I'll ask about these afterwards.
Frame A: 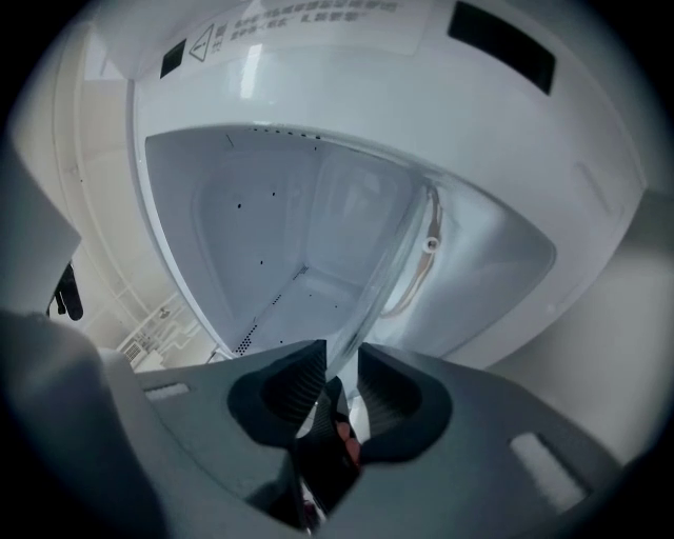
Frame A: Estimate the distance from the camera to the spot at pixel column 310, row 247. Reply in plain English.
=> 35.8 centimeters.
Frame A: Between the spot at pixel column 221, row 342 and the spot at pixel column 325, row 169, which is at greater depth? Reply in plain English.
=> That would be the spot at pixel column 325, row 169.
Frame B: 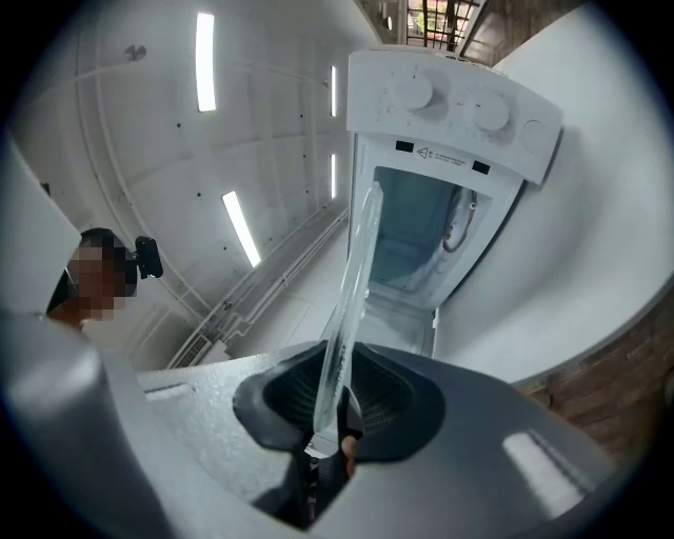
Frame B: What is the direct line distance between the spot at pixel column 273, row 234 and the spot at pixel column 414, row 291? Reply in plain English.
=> 375.4 centimeters or so.
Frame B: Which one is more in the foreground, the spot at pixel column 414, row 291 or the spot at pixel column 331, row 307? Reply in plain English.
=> The spot at pixel column 414, row 291 is closer.
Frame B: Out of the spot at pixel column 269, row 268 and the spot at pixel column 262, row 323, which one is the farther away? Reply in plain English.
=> I'd go with the spot at pixel column 269, row 268.
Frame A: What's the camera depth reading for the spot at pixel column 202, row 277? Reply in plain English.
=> Roughly 12.5 centimeters from the viewpoint.
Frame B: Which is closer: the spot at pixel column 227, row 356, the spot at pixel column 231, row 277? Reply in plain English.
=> The spot at pixel column 227, row 356 is closer.
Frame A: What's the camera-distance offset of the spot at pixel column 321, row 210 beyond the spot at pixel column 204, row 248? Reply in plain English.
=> Close to 18.3 centimeters.
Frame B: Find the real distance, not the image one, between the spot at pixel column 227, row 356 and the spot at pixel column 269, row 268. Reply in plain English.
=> Just about 192.5 centimeters.
